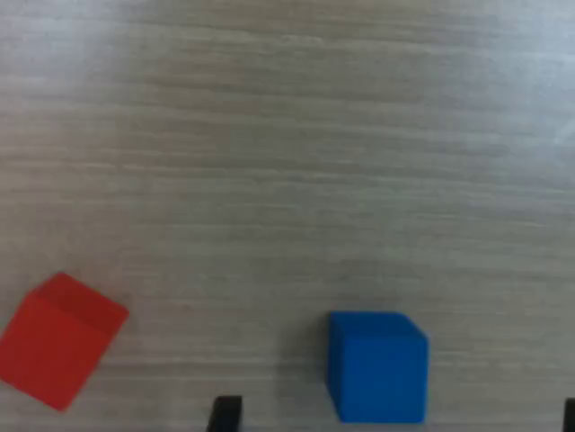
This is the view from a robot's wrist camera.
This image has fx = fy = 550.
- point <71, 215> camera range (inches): 7
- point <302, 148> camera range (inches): 7
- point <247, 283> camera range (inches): 7
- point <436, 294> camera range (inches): 7
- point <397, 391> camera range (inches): 6
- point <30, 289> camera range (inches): 7
